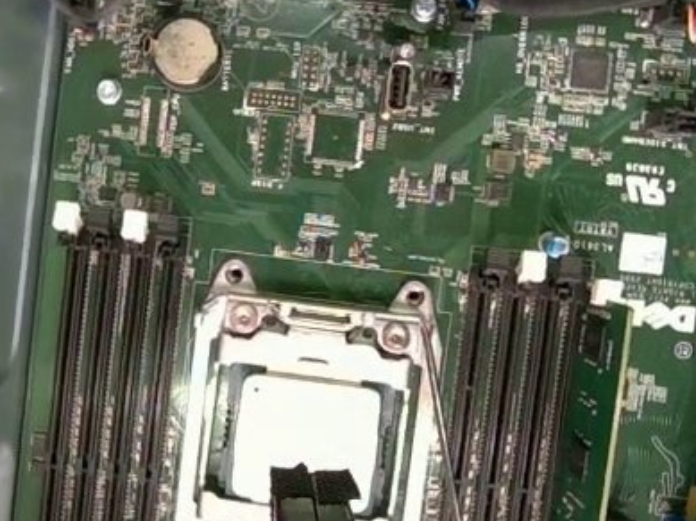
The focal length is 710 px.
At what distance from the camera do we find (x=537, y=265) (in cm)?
20.4

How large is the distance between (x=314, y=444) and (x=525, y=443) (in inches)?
2.51

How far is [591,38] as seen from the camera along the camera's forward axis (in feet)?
0.72

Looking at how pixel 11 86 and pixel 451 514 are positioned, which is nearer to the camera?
pixel 11 86

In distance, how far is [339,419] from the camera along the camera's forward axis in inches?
8.50

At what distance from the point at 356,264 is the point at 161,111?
0.253 feet

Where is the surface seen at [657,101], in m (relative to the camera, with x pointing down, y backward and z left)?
(-0.048, -0.222, -0.093)

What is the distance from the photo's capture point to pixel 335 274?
8.70 inches

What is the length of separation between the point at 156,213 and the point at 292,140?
4.8 centimetres

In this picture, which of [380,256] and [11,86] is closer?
[11,86]

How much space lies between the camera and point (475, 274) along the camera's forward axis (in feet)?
0.72

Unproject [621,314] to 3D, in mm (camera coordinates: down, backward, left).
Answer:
(14, -195, -71)

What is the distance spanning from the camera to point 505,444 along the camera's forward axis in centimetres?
22.3

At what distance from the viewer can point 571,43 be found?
0.22 metres

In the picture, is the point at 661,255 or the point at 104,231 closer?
the point at 104,231

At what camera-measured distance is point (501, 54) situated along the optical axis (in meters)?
0.22

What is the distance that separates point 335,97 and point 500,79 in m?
0.05

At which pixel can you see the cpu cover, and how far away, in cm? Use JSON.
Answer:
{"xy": [319, 326], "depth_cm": 21.6}
